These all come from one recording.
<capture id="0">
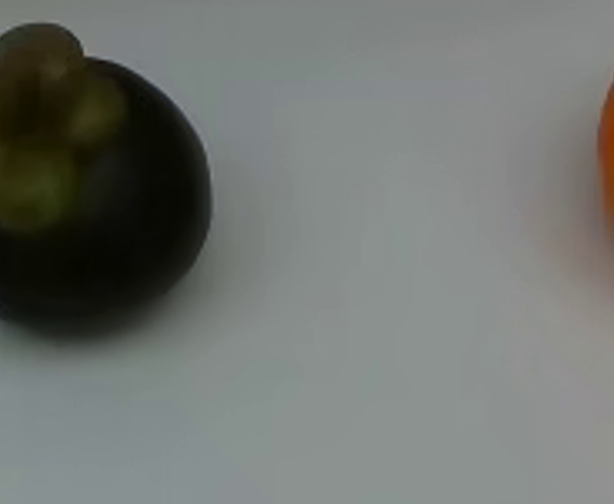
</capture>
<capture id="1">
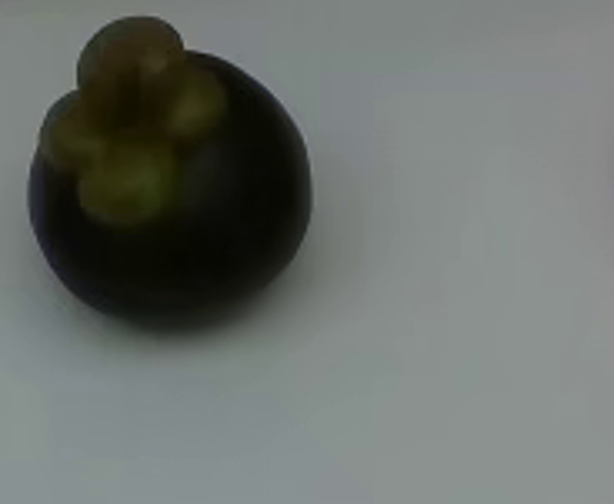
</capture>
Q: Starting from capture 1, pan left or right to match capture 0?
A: right
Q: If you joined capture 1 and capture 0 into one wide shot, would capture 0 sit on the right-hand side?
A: yes
